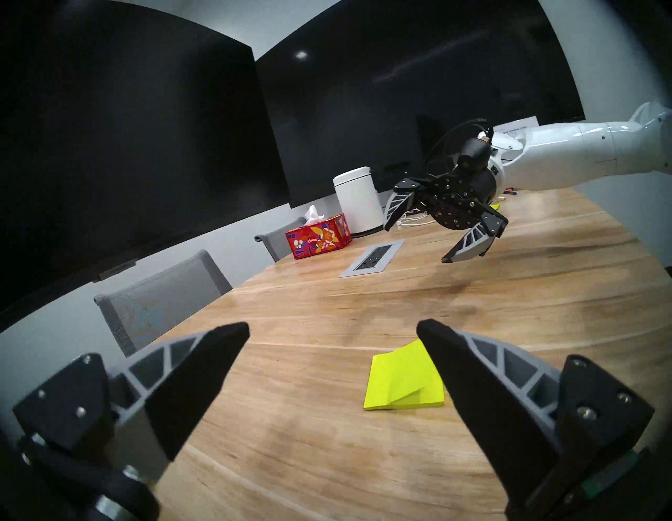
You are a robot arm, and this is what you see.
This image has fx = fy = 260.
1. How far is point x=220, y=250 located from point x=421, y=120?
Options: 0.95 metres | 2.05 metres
2.05 metres
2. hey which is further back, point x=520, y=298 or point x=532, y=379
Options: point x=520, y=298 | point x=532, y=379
point x=520, y=298
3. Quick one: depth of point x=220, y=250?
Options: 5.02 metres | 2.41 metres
2.41 metres
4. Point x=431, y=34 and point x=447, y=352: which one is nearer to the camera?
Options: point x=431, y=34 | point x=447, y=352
point x=447, y=352
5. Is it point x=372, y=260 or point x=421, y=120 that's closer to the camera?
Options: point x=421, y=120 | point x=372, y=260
point x=372, y=260
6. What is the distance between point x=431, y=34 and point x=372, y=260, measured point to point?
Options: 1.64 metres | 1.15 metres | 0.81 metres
1.15 metres
